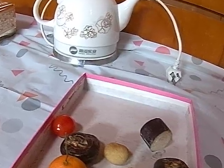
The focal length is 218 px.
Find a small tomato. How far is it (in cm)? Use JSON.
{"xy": [63, 125], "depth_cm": 26.9}
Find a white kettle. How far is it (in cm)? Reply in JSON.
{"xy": [85, 23], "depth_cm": 40.5}
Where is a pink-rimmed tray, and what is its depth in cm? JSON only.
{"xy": [192, 135], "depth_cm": 27.6}
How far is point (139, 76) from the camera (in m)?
0.40
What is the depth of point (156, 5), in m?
0.48
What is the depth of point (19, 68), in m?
0.43
